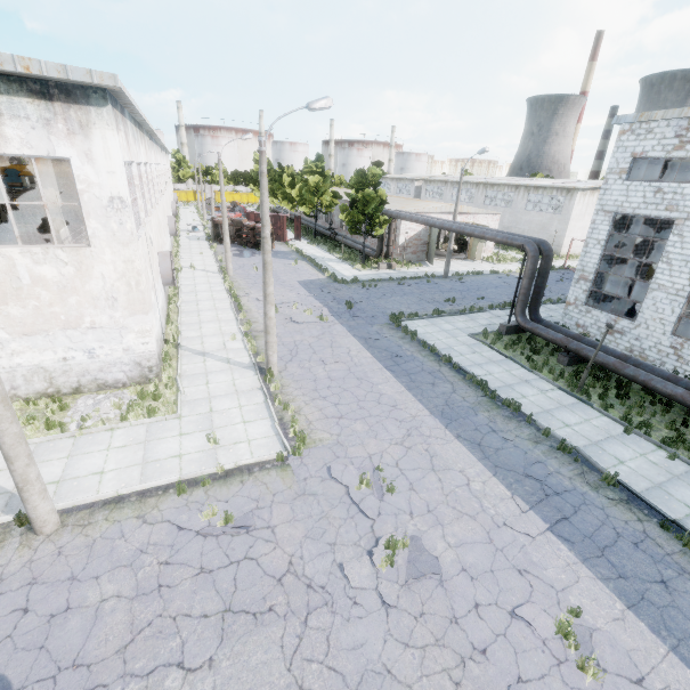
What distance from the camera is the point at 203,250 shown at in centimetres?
3840

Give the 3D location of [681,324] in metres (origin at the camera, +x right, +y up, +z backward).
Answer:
(21.90, 1.34, -23.36)

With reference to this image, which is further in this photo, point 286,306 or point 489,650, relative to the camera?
point 286,306

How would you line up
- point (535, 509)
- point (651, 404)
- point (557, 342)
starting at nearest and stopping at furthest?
point (535, 509), point (651, 404), point (557, 342)

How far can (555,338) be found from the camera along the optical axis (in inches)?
707

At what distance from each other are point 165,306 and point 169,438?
12000 mm

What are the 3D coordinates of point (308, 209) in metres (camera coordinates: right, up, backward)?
(-4.47, 16.67, -44.71)

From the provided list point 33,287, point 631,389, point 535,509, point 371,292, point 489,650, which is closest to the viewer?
point 489,650

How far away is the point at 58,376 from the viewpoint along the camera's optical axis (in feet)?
43.8

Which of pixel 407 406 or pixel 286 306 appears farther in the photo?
pixel 286 306

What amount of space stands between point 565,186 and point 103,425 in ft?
164

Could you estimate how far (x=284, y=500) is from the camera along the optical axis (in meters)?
9.81

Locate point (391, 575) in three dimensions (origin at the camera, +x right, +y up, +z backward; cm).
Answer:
(103, -508, -809)

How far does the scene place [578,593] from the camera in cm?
787

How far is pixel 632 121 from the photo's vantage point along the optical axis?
56.6 feet

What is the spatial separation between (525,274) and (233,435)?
1642 cm

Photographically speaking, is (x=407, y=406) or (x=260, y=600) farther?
(x=407, y=406)

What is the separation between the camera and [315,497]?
9921mm

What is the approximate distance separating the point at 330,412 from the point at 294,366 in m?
3.78

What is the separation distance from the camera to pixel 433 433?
41.3 feet

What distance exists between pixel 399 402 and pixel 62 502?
10.7m

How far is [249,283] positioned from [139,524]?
21305mm

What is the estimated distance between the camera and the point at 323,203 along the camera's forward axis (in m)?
44.0
